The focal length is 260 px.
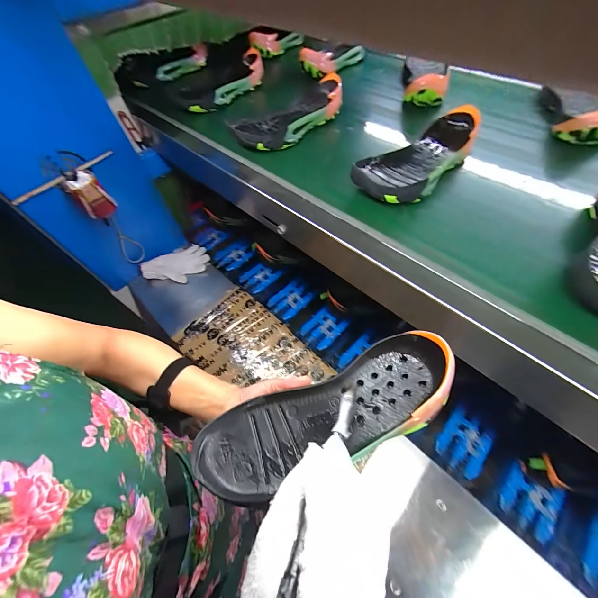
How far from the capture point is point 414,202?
1.349 feet

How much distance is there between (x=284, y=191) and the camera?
446 millimetres

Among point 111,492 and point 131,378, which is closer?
point 111,492

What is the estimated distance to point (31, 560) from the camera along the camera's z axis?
151mm

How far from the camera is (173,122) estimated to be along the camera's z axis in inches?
24.46

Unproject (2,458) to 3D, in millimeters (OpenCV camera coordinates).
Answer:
(-171, 92, 152)

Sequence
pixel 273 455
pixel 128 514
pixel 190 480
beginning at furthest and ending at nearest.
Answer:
pixel 190 480 → pixel 273 455 → pixel 128 514

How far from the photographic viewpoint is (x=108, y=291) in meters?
0.829

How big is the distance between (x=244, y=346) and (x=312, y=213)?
0.426m

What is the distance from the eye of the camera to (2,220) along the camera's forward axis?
0.673m

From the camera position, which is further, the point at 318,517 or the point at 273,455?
the point at 273,455

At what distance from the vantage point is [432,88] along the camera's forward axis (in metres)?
0.532

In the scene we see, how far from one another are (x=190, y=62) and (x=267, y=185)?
598mm

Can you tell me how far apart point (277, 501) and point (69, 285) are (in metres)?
0.919

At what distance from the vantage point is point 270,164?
51.5cm

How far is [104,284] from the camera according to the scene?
0.811 metres

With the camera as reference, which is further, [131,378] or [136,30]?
[136,30]

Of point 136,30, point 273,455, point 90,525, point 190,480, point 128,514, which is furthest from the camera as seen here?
point 136,30

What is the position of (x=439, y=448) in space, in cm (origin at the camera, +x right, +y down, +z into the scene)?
(30.9, 32.8, 57.8)

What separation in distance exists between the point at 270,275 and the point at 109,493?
716 millimetres

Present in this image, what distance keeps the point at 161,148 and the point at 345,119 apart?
46.3cm

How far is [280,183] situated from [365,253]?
0.676 feet

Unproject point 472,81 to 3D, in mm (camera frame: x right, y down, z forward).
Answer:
(416, -523, 631)
